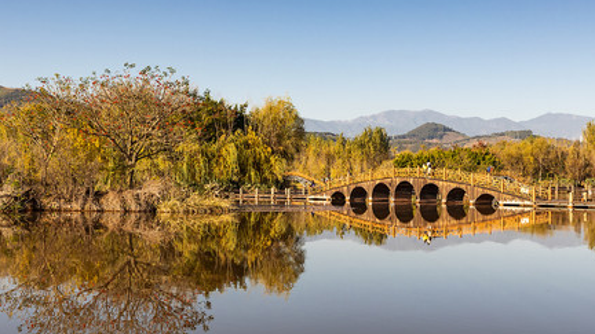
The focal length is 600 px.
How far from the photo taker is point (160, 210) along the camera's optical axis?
33424 millimetres

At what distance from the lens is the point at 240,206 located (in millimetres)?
41006

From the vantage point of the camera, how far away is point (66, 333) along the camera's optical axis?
1049 cm

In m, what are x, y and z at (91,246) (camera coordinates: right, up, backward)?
(-6.98, -2.70, -20.09)

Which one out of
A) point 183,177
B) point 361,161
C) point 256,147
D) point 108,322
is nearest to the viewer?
point 108,322

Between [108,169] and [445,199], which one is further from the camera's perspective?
[445,199]

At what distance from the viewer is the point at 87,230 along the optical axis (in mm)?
24769

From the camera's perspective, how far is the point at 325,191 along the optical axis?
5062 cm

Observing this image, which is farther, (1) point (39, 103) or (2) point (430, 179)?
(2) point (430, 179)

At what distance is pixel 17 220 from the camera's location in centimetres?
2882

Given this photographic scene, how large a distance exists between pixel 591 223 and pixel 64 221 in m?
27.0

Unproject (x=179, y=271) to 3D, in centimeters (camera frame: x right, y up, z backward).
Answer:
(-321, -285, -1624)

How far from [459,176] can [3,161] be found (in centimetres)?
3321

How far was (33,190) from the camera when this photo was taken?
33.7 metres

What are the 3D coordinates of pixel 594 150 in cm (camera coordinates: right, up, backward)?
(3881, 219, -7887)

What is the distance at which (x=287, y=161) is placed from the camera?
55.8m

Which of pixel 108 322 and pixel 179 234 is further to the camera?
pixel 179 234

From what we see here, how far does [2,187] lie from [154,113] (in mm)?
9362

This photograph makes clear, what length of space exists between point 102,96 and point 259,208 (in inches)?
500

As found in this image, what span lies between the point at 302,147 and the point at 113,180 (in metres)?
24.9

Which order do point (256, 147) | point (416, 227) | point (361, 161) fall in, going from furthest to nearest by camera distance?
point (361, 161)
point (256, 147)
point (416, 227)

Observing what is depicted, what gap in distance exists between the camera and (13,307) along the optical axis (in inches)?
481

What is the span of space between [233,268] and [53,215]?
61.1 feet
